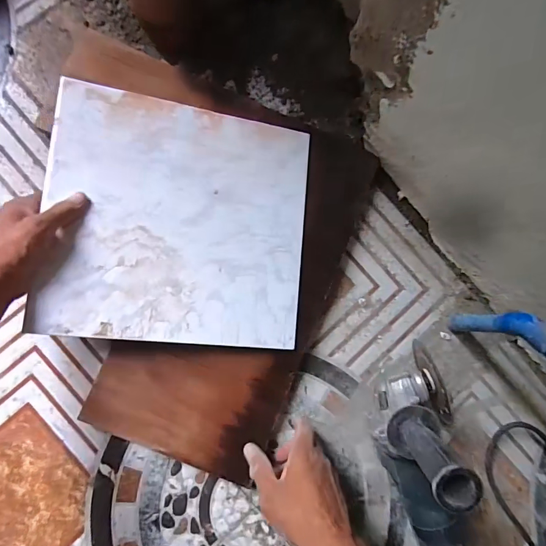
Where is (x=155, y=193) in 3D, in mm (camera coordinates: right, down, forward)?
(-136, -92, 439)

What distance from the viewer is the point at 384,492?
484 mm

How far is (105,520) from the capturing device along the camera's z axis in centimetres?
45.2

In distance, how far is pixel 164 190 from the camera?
442mm

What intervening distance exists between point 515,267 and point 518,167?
13.3cm

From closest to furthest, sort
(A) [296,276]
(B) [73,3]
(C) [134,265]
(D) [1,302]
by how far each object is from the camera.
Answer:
(D) [1,302]
(C) [134,265]
(A) [296,276]
(B) [73,3]

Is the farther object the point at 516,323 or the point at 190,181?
the point at 190,181

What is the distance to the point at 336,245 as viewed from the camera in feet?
1.616

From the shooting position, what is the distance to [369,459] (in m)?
0.481

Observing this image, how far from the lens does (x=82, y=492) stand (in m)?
0.454

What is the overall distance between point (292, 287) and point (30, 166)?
372mm

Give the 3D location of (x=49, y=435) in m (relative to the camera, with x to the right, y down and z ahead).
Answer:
(-0.269, 0.195, 0.455)

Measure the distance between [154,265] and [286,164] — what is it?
0.677 ft

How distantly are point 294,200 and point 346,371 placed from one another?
0.230 m

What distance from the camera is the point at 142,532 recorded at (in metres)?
0.452

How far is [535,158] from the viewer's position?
1.046 feet

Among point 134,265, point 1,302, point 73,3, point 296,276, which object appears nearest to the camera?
point 1,302

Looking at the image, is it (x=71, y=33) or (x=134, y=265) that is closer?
(x=134, y=265)

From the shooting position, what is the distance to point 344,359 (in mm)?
497

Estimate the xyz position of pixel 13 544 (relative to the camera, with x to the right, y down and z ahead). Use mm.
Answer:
(-300, 314, 439)

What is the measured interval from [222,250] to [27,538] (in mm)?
404

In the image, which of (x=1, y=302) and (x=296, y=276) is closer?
(x=1, y=302)

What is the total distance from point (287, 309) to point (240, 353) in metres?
0.079
